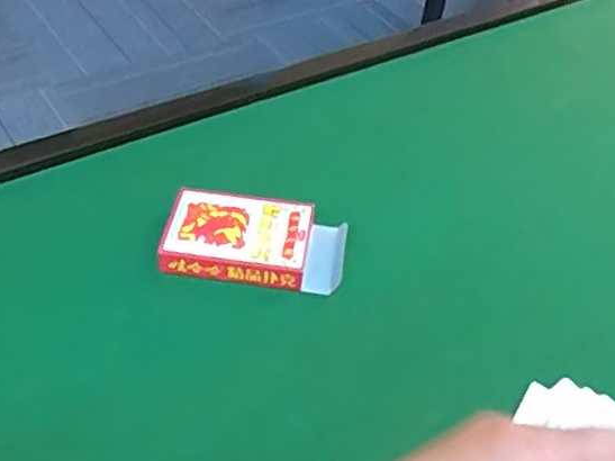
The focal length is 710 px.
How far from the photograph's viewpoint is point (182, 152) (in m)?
0.544

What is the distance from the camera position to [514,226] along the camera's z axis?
53.7cm

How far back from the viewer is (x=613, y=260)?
52.2cm

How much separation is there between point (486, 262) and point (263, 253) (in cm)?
17.6

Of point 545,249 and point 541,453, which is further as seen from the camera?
point 545,249

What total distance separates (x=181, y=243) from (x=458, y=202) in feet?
0.714

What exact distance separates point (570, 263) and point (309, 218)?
0.204m

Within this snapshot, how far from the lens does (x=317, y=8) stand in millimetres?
2119

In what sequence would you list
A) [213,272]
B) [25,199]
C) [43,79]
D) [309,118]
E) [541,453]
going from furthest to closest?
[43,79] → [309,118] → [25,199] → [213,272] → [541,453]

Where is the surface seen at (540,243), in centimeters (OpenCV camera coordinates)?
(17.6, 1.0, 53.1)

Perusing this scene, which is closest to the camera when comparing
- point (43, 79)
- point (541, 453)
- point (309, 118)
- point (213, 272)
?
point (541, 453)

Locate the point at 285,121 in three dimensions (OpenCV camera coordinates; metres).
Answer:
(-0.018, -0.086, 0.567)

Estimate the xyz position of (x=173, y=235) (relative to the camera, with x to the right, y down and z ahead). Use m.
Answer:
(-0.083, 0.003, 0.445)

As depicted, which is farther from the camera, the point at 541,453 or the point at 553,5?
the point at 553,5

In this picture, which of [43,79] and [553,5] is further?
[43,79]

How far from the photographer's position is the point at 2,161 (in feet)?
1.640

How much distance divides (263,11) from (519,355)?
1.814 meters

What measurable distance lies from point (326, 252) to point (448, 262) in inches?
4.15

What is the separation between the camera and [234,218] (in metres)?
0.463

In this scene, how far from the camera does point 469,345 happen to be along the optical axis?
504mm

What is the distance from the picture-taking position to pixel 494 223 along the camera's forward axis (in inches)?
21.12

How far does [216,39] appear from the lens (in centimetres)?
201.4

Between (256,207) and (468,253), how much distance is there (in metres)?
0.164
